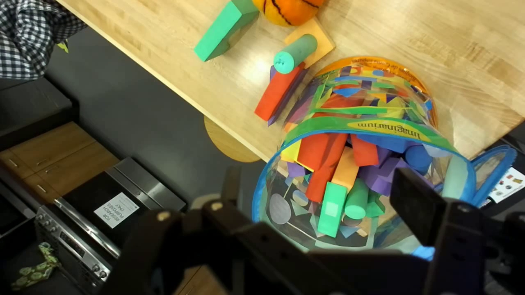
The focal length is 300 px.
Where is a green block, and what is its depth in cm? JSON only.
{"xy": [330, 215], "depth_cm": 57.0}
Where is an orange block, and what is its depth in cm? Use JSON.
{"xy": [281, 81], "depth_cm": 59.8}
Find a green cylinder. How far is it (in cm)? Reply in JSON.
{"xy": [290, 56], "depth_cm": 48.8}
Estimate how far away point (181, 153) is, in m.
2.533
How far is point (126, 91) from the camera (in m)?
2.433
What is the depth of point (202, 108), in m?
0.836
